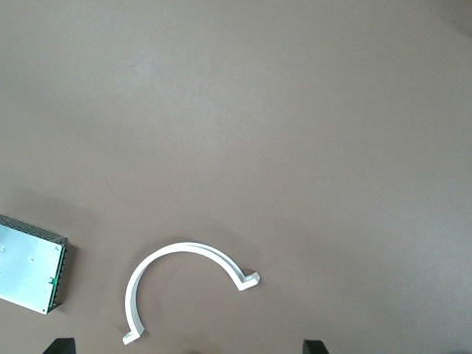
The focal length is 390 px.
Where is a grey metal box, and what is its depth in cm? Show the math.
Pixel: (15, 258)
Edge pixels: (2, 297), (28, 224)
Span in pixels = sqrt((28 - 2)**2 + (297 - 224)**2) = 77 px
Actual span ~ 10.3 cm
Depth = focal length * actual span / span in pixels = 390 * 10.3 / 77 = 52.2 cm
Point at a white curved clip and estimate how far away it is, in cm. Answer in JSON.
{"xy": [242, 281], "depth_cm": 48.3}
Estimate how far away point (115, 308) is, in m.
0.532
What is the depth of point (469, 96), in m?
0.438
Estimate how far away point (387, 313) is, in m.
0.480
